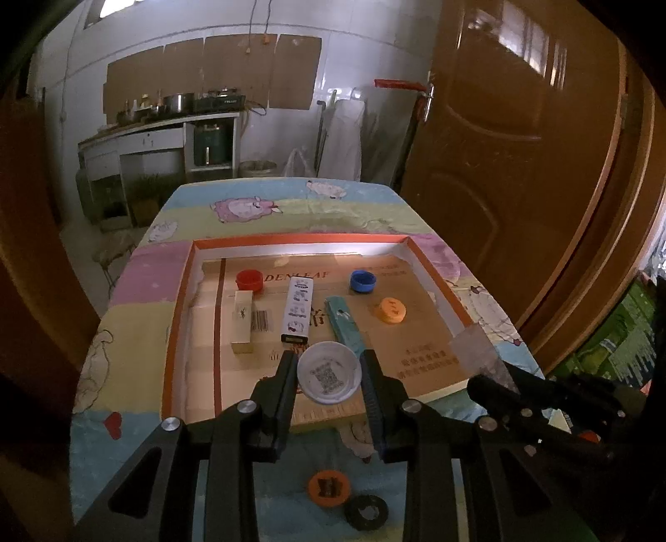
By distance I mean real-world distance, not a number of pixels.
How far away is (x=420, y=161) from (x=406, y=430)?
43.52 inches

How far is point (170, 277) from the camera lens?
0.891ft

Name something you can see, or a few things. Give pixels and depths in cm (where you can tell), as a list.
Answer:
- white lid (329, 372): 11.4 cm
- black ring (367, 512)
- orange cap (329, 488): 13.7 cm
- teal box (344, 320): 24.6 cm
- tray (179, 317): 20.9 cm

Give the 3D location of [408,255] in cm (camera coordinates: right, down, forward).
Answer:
(11.3, -5.2, 35.5)

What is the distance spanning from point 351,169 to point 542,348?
1284mm

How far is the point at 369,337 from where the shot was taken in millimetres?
252

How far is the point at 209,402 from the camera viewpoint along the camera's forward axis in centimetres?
17.8

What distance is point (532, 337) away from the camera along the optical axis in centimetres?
50.3

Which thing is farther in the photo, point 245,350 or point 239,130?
point 239,130

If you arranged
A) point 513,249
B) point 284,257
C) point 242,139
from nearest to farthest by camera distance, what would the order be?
1. point 284,257
2. point 513,249
3. point 242,139

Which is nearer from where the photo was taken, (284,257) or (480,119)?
(284,257)

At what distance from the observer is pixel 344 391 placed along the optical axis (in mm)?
110

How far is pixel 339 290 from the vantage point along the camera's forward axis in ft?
0.959

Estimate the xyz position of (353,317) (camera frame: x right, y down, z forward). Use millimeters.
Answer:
(24, 27, 267)

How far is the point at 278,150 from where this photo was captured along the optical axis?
1765 millimetres

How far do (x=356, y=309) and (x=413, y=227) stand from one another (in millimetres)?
276

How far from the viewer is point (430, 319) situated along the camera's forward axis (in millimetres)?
282

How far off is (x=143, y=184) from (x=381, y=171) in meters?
1.687
